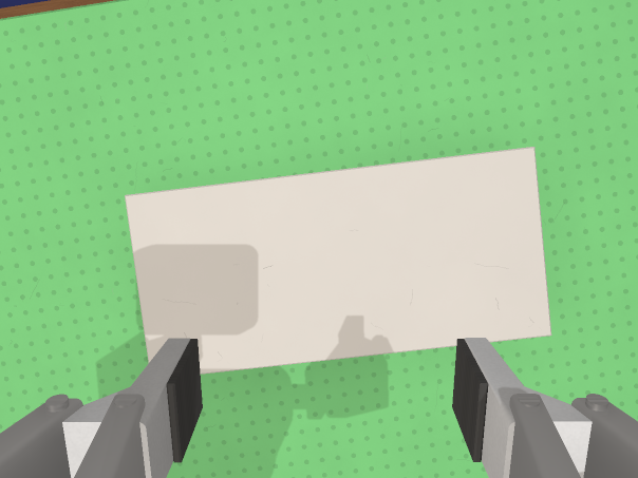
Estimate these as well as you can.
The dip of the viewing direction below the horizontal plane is 85°.
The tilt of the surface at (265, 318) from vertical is 90°.
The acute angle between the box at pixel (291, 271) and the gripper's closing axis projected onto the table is 7°.
